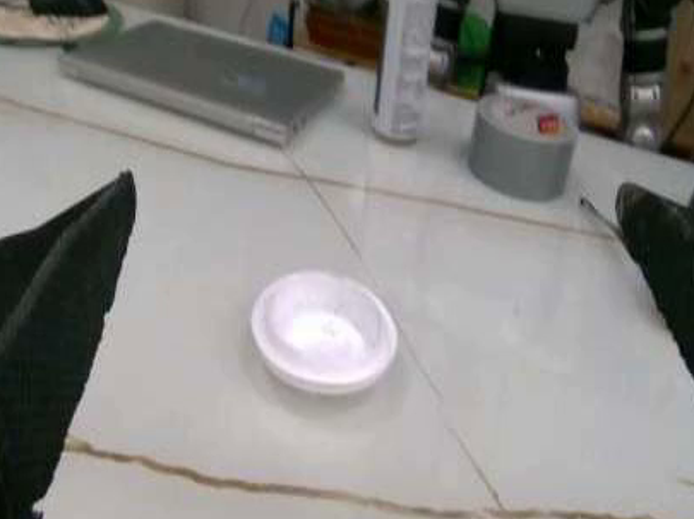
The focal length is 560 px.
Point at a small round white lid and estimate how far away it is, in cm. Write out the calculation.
Pixel: (323, 331)
Edge pixels: (252, 333), (396, 333)
Apparent span = 396 − 252 = 144 px
Real span ≈ 9.2 cm
Distance from the camera = focal length × real span ÷ apparent span = 560 × 9.2 ÷ 144 = 35.8 cm
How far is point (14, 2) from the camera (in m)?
0.86
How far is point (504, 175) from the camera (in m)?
0.55
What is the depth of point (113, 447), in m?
0.30
